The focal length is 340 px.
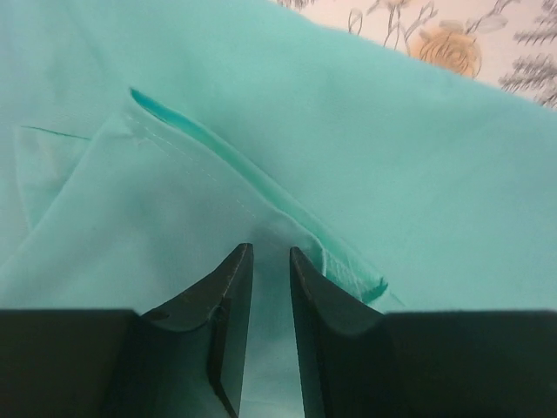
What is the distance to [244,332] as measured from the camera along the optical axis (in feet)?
0.367

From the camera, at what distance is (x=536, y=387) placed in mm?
30

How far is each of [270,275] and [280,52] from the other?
97mm

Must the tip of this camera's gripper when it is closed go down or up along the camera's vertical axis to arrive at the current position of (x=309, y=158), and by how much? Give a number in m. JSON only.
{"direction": "up", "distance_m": 0.041}

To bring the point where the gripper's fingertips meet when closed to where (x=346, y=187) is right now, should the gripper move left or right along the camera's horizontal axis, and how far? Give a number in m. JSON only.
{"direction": "right", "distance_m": 0.035}

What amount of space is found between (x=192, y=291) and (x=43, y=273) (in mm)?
102

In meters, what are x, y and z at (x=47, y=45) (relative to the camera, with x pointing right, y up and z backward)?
(-0.095, 0.071, -0.143)

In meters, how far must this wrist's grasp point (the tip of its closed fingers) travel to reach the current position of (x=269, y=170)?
0.037

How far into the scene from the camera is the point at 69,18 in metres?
0.142

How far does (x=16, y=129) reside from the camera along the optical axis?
146mm

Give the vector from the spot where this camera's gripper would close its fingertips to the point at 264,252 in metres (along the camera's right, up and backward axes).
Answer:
(-0.002, 0.000, -0.005)

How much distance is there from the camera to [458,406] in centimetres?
2.9

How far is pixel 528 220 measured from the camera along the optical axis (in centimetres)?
15.6

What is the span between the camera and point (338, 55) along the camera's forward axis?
0.145 m

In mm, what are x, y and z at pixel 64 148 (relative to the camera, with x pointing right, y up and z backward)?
(-89, 28, -146)

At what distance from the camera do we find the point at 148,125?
0.145 metres

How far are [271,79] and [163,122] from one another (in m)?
0.049

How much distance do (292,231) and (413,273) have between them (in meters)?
0.062

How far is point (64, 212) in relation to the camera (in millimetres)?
149

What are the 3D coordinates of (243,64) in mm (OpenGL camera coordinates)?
(-12, 63, -145)

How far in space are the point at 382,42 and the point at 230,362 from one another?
13.8 centimetres

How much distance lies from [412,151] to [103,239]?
0.144 meters
